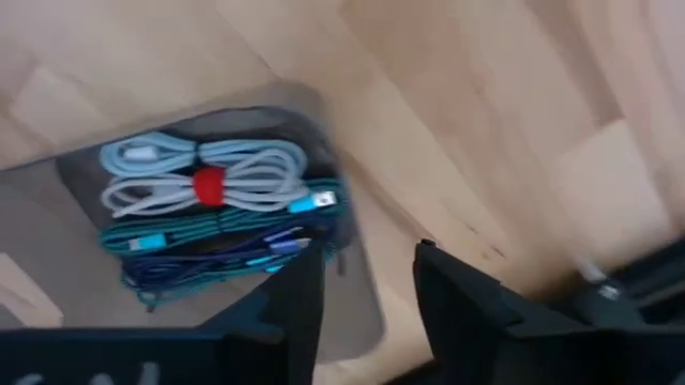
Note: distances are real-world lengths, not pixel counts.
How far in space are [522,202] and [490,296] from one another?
196 millimetres

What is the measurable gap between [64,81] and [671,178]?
38.5 centimetres

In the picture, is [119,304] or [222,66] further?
[119,304]

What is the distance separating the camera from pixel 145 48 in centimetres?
18.7

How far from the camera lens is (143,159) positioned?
20.1 cm

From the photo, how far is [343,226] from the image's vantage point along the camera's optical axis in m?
0.247

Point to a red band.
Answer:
(206, 185)

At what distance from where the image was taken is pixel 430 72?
0.642 ft

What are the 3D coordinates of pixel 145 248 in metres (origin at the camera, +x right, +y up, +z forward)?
(-0.127, -0.036, 0.225)

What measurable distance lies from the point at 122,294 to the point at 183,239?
0.347 feet

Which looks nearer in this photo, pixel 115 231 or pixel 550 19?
pixel 550 19

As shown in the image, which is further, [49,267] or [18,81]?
[49,267]

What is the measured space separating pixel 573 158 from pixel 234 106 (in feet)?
0.709

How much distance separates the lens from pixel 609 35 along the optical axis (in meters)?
0.187

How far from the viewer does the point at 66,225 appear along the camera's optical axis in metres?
0.243

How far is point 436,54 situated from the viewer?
19.1 centimetres

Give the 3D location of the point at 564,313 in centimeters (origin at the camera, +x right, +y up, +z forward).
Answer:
(17.2, -9.2, 26.2)

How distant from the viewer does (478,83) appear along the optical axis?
0.199 metres
